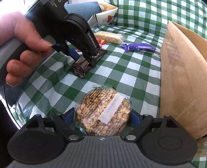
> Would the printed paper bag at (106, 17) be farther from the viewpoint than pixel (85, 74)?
yes
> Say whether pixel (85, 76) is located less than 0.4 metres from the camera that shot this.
yes
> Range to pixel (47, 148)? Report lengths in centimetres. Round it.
4 centimetres
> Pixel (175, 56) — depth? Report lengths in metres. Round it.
0.14 metres
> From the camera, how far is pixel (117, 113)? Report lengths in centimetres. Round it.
11 centimetres
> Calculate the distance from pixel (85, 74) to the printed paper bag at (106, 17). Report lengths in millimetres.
358 millimetres
